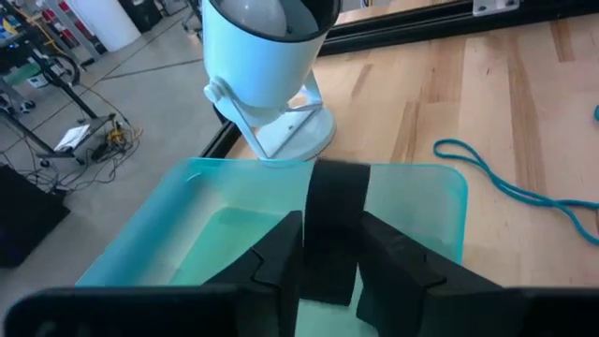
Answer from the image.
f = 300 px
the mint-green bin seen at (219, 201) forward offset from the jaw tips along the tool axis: 19.7 cm
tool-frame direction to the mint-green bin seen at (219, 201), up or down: down
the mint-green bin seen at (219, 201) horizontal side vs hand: left
